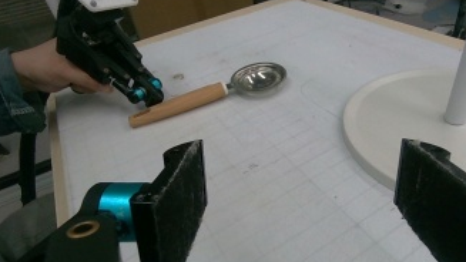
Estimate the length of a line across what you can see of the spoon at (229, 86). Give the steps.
Actual span ≈ 18.0 cm
Edges: (146, 108), (285, 72)
Apparent span = sqrt((285 - 146)^2 + (108 - 72)^2) = 144 px
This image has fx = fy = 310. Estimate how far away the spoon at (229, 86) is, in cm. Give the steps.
Distance = focal length * actual span / apparent span = 310 * 18.0 / 144 = 38.8 cm
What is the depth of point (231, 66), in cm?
46.7
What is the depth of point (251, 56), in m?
0.485
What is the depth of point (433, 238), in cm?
8.6
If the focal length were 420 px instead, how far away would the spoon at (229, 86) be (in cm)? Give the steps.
Distance = focal length * actual span / apparent span = 420 * 18.0 / 144 = 52.5 cm
